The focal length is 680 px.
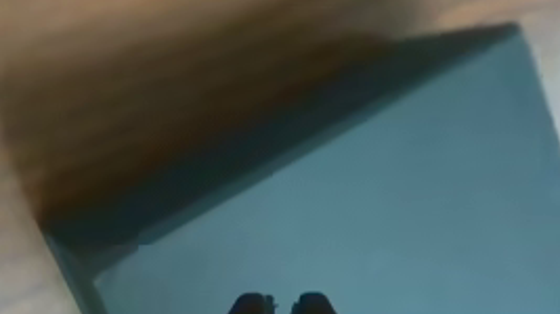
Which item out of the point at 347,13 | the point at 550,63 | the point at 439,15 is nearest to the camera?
the point at 347,13

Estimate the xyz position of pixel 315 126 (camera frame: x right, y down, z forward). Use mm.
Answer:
(13, -12, 258)

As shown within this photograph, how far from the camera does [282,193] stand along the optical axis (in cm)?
23.5

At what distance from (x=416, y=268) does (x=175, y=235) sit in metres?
0.098

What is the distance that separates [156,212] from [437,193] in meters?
0.108

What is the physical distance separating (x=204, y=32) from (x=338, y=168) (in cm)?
10.2

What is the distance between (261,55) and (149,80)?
56 mm

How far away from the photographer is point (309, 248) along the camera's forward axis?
24.1 cm

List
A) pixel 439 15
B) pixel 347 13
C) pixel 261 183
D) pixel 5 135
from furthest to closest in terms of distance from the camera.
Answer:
pixel 439 15 → pixel 347 13 → pixel 5 135 → pixel 261 183

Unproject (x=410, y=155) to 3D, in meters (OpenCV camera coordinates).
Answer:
(0.049, -0.001, 0.260)

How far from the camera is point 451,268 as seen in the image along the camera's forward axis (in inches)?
10.77

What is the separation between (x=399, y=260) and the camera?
10.26 inches

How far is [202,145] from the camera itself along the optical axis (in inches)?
12.14

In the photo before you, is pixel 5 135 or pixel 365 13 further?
pixel 365 13

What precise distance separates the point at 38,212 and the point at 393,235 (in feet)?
0.462

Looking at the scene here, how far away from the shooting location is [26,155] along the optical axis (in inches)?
10.78

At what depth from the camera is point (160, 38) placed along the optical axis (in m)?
0.297

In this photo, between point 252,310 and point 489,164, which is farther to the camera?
point 489,164

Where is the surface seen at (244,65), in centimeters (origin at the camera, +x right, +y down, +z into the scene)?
(-1.7, -4.3, 31.7)

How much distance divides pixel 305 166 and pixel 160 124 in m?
0.088

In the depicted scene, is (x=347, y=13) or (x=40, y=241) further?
(x=347, y=13)

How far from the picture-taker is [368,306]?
25.5 cm

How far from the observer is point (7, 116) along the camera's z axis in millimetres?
269
